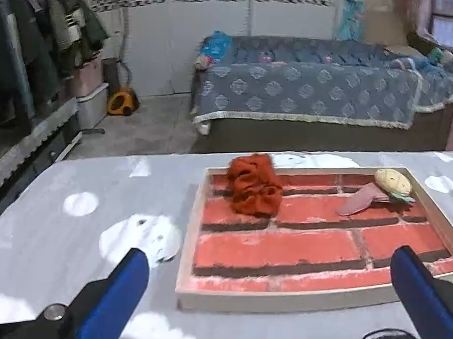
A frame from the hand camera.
<question>Compared with 4 cm, is the orange scrunchie narrower? (Y/N)</question>
<answer>N</answer>
<question>What camera-frame translation would place the orange-lined compartment tray seen at (304,259) exactly where the orange scrunchie seen at (254,184) is (left/right, up/down, forward/back)? In centimetres, please.</question>
<answer>Left: 6.2 cm, up: 8.3 cm, forward: 7.7 cm</answer>
